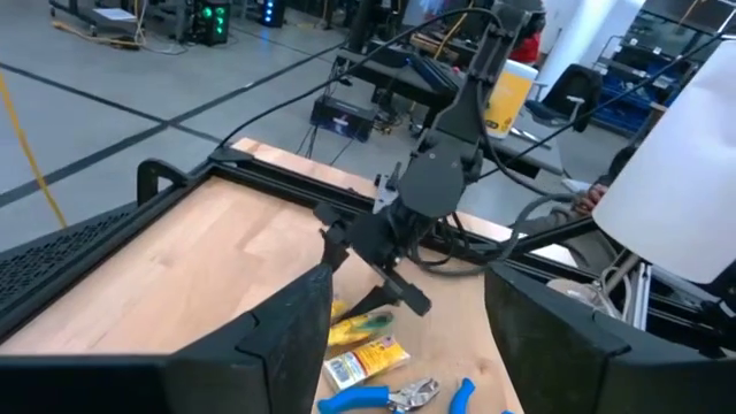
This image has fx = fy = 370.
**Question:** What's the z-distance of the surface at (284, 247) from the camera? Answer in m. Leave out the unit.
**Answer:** 0.536

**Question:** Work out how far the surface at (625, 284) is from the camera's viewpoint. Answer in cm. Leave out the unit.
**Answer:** 55.4

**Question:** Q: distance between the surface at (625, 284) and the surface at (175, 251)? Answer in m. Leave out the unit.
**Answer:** 0.637

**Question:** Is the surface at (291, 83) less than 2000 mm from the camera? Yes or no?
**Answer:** No

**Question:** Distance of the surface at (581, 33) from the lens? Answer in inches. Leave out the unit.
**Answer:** 170.8

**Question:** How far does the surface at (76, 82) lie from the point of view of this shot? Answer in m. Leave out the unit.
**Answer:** 2.623

